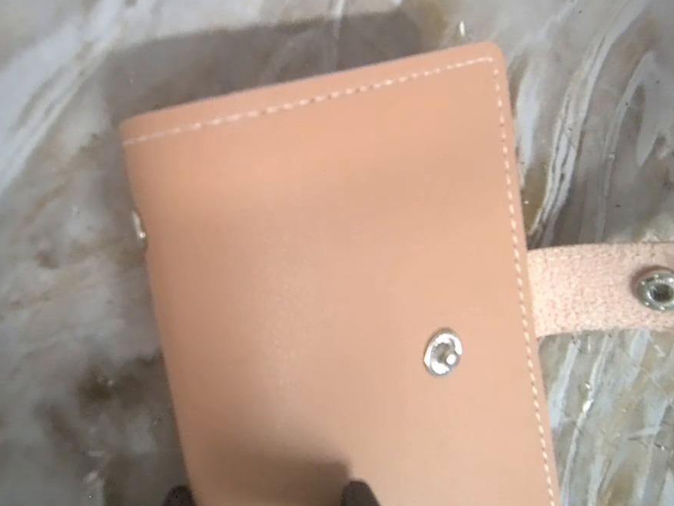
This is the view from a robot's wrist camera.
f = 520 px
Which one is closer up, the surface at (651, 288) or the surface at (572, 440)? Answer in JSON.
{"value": "surface at (651, 288)"}
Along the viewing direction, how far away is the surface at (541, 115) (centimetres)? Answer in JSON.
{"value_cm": 13.7}
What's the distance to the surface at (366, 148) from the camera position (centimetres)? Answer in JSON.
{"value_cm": 8.9}
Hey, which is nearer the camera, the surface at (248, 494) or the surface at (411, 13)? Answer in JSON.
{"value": "surface at (248, 494)"}
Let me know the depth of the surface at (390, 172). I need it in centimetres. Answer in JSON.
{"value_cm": 9.2}
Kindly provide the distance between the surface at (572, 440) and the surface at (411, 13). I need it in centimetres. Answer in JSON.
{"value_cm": 11.5}
